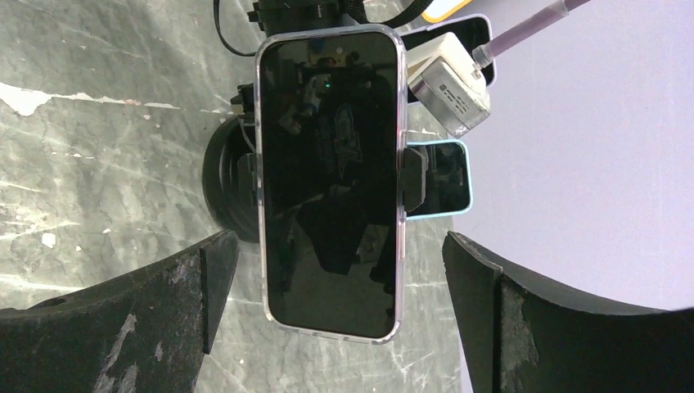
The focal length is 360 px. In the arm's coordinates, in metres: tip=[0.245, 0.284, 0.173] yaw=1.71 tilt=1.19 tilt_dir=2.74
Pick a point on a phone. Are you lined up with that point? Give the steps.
Phone: pixel (331, 73)
Spot straight below the gripper: (263, 235)
Offset right in the image ≈ 0.002 m
Offset up in the image ≈ 0.074 m
Image right, in the arm's axes = (cos(yaw), sin(yaw)) = (cos(1.71), sin(1.71)) = (-0.139, 0.990)
Image up, in the arm's axes = (-sin(yaw), cos(yaw)) = (-0.990, -0.139)
Move = offset right × image right + offset up × image up = 0.002 × (-0.139, 0.990) + 0.074 × (-0.990, -0.139) = (-0.074, -0.008) m
Target = tip + move = (0.245, 0.284) + (-0.074, -0.008) = (0.171, 0.276) m
Distance to move = √((-0.074)² + (-0.008)²) = 0.074 m
Lined up (within 0.02 m)? 0.074 ≥ 0.02, so no
